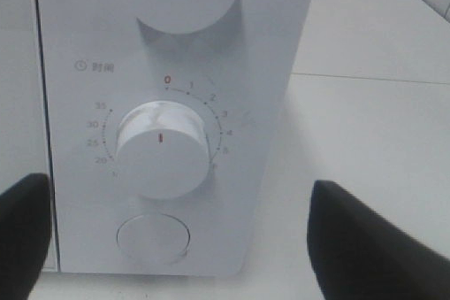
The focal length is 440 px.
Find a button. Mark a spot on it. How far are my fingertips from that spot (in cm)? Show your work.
Where the fingertips would meet: at (185, 207), depth ~ 12.0 cm
Button: at (154, 240), depth ~ 20.8 cm
Ahead = object depth - fingertip depth = 20.8 - 12.0 = 8.8 cm
Right of the fingertips ~ -1.5 cm
Down from the fingertips ~ 3.8 cm
Distance = sqrt(ahead**2 + right**2 + down**2) = sqrt(8.8**2 + (-1.5)**2 + 3.8**2) = 9.7 cm
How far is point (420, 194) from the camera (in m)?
0.32
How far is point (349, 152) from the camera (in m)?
0.35
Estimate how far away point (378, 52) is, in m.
0.51
